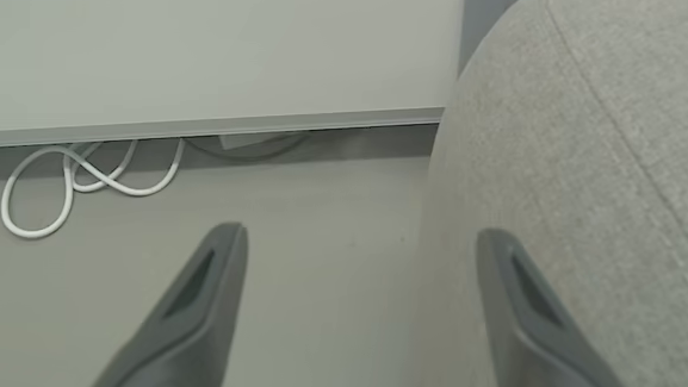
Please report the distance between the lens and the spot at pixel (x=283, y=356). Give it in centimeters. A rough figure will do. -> 50 centimeters
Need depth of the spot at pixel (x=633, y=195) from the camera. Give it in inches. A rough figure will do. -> 6 inches
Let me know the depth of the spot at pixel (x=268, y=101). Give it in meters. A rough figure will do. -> 0.62 meters
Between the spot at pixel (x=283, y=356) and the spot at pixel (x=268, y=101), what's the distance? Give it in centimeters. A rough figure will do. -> 27 centimeters
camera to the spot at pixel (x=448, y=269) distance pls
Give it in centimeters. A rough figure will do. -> 24 centimeters
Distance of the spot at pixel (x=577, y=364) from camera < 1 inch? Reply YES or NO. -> NO
